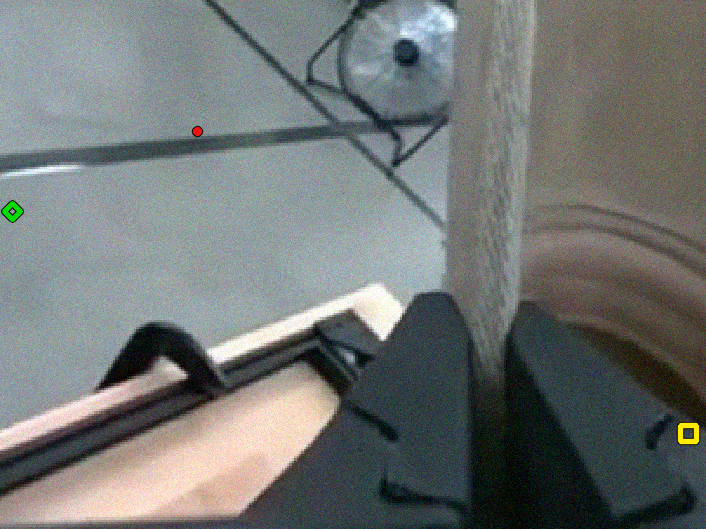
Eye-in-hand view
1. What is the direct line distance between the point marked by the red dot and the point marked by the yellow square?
Estimated: 269.1 cm.
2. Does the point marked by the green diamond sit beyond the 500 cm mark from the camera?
no
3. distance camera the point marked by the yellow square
The point marked by the yellow square sits about 7.1 cm away.
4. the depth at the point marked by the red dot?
Depth: 268.5 cm.
